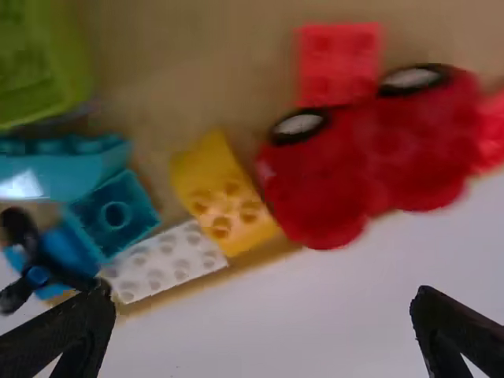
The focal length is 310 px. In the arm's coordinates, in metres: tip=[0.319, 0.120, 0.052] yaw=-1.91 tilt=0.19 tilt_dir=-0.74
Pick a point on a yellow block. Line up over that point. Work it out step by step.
Yellow block: at (223, 193)
Where the gripper would land: (250, 227)
Error right in the image ≈ -0.013 m
Error up in the image ≈ 0.018 m
Image right, in the arm's axes = (cos(yaw), sin(yaw)) = (cos(-1.91), sin(-1.91)) = (-0.333, -0.943)
Image up, in the arm's axes = (-sin(yaw), cos(yaw)) = (0.943, -0.333)
Move = error right × image right + error up × image up = -0.013 × (-0.333, -0.943) + 0.018 × (0.943, -0.333) = (0.021, 0.006) m
Goal = tip + move = (0.319, 0.120) + (0.021, 0.006) = (0.340, 0.126) m
Length of the move = √(0.021² + 0.006²) = 0.022 m
Lined up before the move (within 0.02 m)? 0.022 ≥ 0.02, so no
